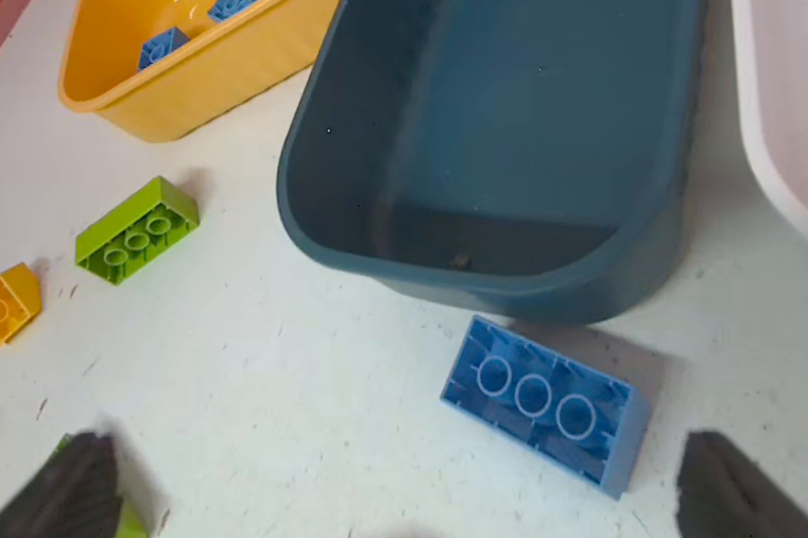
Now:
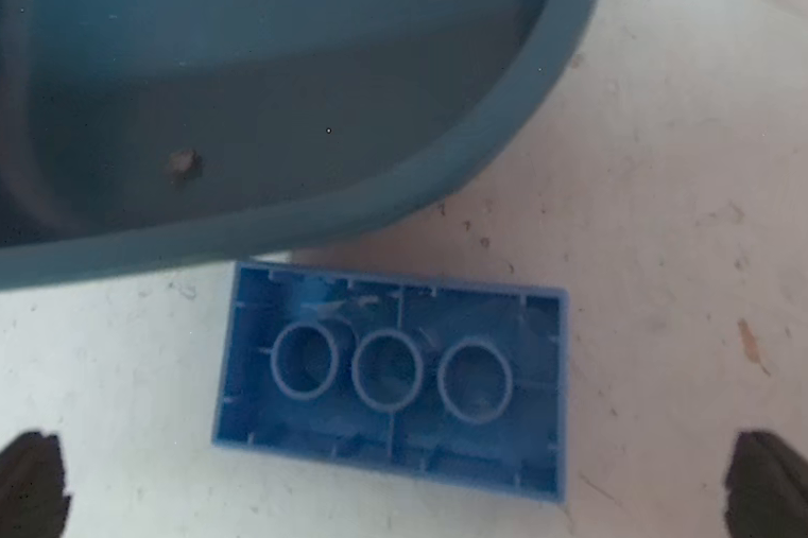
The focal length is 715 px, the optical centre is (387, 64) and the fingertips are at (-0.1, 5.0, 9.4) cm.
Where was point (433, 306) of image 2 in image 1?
[564, 372]
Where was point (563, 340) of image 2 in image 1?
[624, 412]
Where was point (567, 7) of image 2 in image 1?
[632, 228]
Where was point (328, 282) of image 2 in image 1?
[515, 341]
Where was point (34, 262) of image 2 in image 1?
[381, 267]
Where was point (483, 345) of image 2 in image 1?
[584, 400]
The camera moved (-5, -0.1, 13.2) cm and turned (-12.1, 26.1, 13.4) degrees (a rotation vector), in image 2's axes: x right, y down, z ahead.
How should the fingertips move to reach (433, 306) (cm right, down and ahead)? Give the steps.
In image 1: (564, 372)
Lens distortion: small
Without the rotation = (564, 372) rotated by (12.1, -26.1, -13.4) degrees = (278, 192)
Shift in x = 278 - 433 = -155 px
Pixels from centre = 278 - 387 = -109 px
Depth = (focal length * move right - pixels from centre * move ahead) / shift = (715 * (-5) - (-109) * 13.2) / (-155) = (-3575 - (-1438.8)) / (-155) = -2136.2 / (-155) = 13.8 cm
Right of the camera ~ 0.9 cm
Down from the camera ~ 4.4 cm
Offset = (right, down, depth) - fingertips = (0.9, 4.4, 13.8) - (-0.1, 5.0, 9.4) = (1.0, -0.6, 4.4) cm
If I closed now, would that point be between the fingertips? no
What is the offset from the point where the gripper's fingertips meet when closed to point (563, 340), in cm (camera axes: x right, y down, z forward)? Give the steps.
In image 1: (624, 412)
Lens distortion: small
Without the rotation = (624, 412) rotated by (12.1, -26.1, -13.4) degrees = (335, 206)
Shift in x = 335 - 563 = -228 px
Pixels from centre = 335 - 387 = -52 px
Depth = (focal length * move right - pixels from centre * move ahead) / shift = (715 * (-5) - (-52) * 13.2) / (-228) = (-3575 - (-686.4)) / (-228) = -2888.6 / (-228) = 12.7 cm
Right of the camera ~ 3.1 cm
Down from the camera ~ 4.6 cm
Offset = (right, down, depth) - fingertips = (3.1, 4.6, 12.7) - (-0.1, 5.0, 9.4) = (3.2, -0.4, 3.3) cm
If I closed now, would that point be between the fingertips? no
